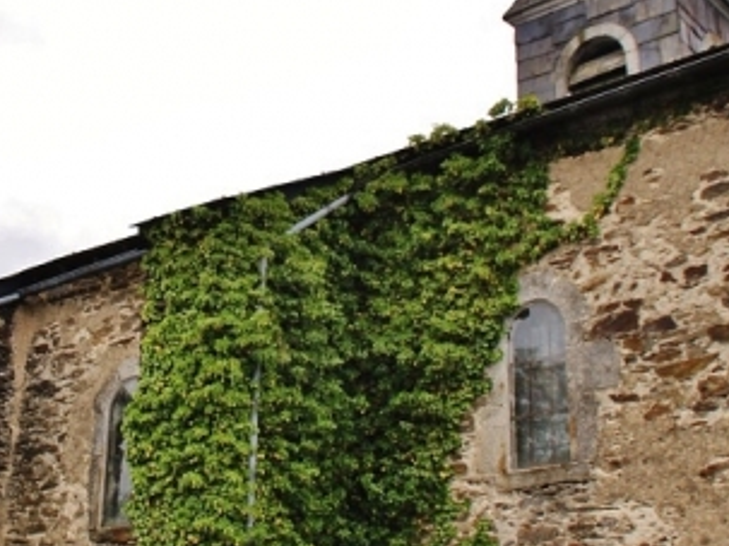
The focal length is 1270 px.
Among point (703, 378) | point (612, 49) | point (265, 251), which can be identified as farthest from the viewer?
point (612, 49)

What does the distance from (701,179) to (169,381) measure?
463 centimetres

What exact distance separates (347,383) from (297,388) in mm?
518

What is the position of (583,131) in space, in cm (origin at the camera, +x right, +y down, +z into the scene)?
(169, -112, 1016)

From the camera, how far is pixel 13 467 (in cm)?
1283

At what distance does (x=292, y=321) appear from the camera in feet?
35.0

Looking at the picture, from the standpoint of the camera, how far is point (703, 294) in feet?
30.2

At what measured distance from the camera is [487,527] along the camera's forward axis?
9.60 m

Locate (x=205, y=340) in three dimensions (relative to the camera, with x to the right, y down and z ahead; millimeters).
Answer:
(-1346, 569, 10722)

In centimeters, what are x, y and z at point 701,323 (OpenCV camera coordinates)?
(229, 33, 913)

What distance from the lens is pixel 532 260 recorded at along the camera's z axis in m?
10.1

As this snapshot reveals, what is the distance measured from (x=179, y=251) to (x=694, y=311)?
4649mm

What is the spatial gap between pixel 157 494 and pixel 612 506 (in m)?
3.81

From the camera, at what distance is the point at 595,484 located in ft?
30.3

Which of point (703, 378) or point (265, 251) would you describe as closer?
point (703, 378)

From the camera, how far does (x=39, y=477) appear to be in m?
12.5

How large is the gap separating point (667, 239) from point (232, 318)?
3.47 metres

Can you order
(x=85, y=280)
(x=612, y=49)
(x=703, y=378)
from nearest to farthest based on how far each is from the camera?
(x=703, y=378), (x=85, y=280), (x=612, y=49)

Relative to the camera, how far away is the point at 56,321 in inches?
516

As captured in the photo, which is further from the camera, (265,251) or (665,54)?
(665,54)

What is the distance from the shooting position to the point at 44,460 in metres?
12.6

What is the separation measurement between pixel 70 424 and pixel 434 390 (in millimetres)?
4218

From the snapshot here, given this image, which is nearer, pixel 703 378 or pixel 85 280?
pixel 703 378
